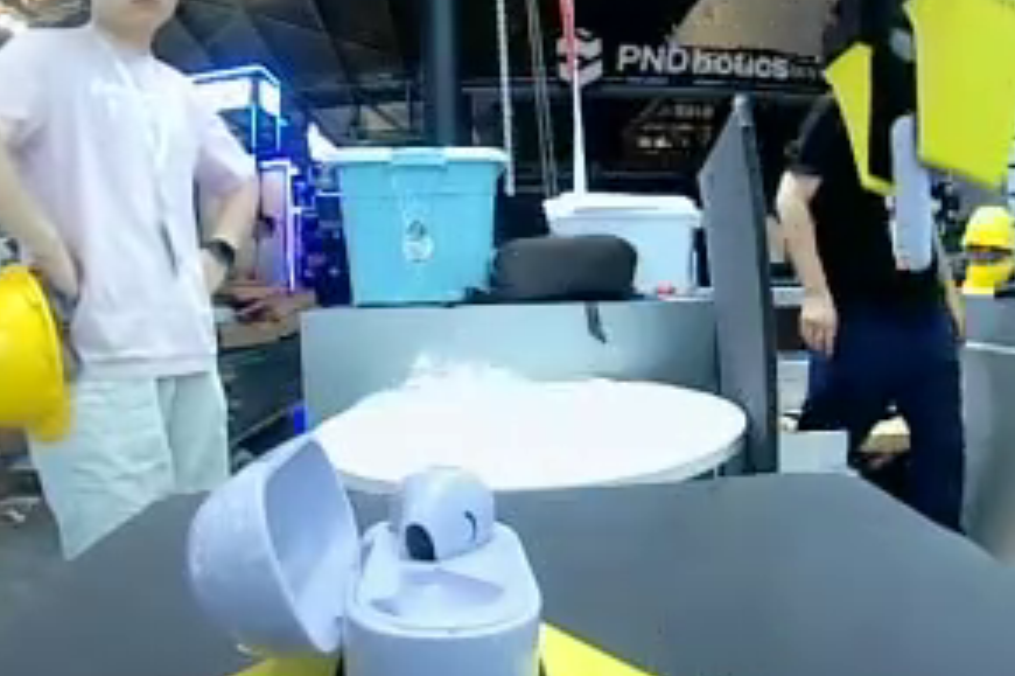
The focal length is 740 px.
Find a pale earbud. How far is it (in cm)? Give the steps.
Pixel: (442, 513)
Edge pixels: (398, 522), (491, 503)
Apparent size = sqrt((491 - 398)^2 + (522 - 503)^2) = 95 px
Actual size: about 1.3 cm
Depth = focal length * actual size / apparent size = 740 * 1.3 / 95 = 10.1 cm
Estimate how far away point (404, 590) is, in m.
0.087
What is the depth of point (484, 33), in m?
4.869
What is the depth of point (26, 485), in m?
3.097
